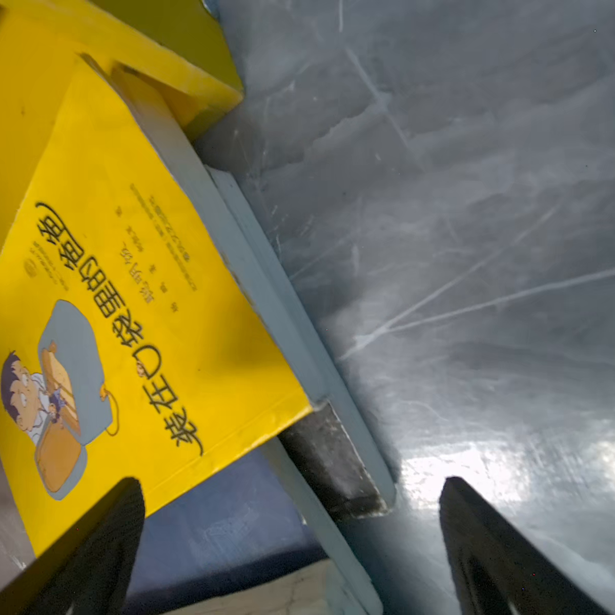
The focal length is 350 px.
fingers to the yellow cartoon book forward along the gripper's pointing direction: 53 mm
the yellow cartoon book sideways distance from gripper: 62 mm to the left
